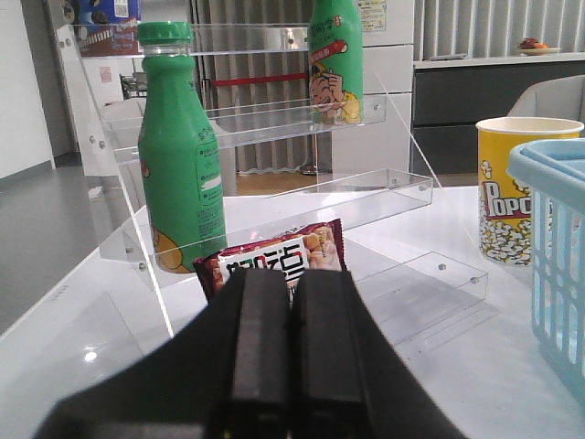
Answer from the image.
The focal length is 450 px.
Query: the depth at the surface at [164, 374]? A rough figure will do.
Result: About 0.07m.
Query: What is the direct line distance between the surface at [329, 59] and the surface at [305, 412]? A rough figure will do.
Result: Close to 0.49m.
Query: Which one is more in the foreground, the surface at [305, 412] or the surface at [344, 101]?
Result: Looks like the surface at [305, 412].
Query: Please verify whether the lens is less than 0.8m from the surface at [329, 59]. Answer yes or no.
Result: Yes.
Query: Which is closer to the camera if you compare the surface at [511, 112] and the surface at [484, 222]?
Result: Should be the surface at [484, 222].
Query: Give me the depth of the surface at [363, 272]. A rough figure will do.
Result: Around 0.60m.
